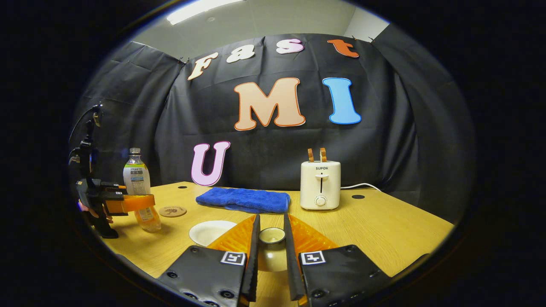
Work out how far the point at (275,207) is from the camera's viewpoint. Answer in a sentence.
From the viewpoint of this photo, the point at (275,207) is 15 inches away.
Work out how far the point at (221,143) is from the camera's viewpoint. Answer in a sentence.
From the viewpoint of this photo, the point at (221,143) is 31 inches away.
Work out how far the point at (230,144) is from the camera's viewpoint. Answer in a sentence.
From the viewpoint of this photo, the point at (230,144) is 30 inches away.
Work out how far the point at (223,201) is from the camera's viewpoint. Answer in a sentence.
From the viewpoint of this photo, the point at (223,201) is 16 inches away.
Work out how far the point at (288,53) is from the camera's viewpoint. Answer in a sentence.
From the viewpoint of this photo, the point at (288,53) is 25 inches away.
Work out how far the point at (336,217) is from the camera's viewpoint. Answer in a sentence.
From the viewpoint of this photo, the point at (336,217) is 13 inches away.
